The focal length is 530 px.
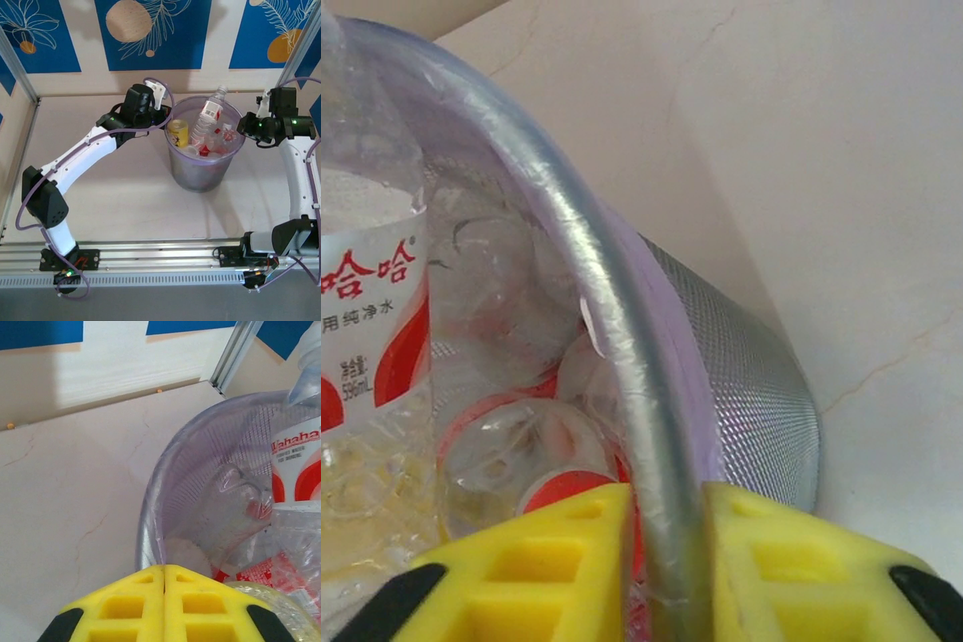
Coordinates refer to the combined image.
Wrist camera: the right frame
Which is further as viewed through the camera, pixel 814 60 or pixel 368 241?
pixel 814 60

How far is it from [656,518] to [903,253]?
298 millimetres

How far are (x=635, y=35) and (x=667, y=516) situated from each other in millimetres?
437

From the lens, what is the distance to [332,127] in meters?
0.142

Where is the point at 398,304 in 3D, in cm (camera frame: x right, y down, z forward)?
(-6.5, -0.5, 14.3)

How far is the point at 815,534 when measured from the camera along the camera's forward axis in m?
0.071

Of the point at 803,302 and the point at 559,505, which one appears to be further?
the point at 803,302

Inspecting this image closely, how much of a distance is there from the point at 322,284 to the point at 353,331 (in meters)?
0.014

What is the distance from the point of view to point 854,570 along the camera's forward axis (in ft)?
0.204

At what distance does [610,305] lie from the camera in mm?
91

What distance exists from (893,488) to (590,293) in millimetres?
288

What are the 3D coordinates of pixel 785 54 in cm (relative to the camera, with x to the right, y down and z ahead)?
(10.3, -19.1, 36.9)

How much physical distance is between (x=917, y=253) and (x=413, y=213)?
290 mm

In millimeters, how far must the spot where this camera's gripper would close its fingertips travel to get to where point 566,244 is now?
51

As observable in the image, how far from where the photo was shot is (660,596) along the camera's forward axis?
0.256ft

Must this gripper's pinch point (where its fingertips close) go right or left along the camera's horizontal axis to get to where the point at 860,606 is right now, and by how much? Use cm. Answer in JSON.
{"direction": "right", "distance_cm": 2.0}

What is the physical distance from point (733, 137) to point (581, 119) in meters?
0.138

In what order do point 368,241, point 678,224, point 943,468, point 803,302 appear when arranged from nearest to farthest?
point 368,241 < point 943,468 < point 803,302 < point 678,224

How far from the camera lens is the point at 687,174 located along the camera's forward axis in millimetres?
393

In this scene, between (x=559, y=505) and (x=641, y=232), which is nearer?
(x=559, y=505)

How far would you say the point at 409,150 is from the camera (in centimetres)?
15.0

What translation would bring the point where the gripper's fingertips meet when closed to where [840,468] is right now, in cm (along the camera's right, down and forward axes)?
(12.0, 5.9, 22.9)

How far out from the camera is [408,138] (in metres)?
0.149

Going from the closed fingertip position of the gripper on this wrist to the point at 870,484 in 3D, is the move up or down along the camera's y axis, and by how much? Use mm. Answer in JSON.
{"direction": "down", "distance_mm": 66}

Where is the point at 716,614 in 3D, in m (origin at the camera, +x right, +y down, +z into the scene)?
(0.010, 0.040, 0.071)

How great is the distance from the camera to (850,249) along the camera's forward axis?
336 millimetres

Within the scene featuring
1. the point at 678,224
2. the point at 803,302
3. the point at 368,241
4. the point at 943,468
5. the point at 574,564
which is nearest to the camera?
the point at 574,564
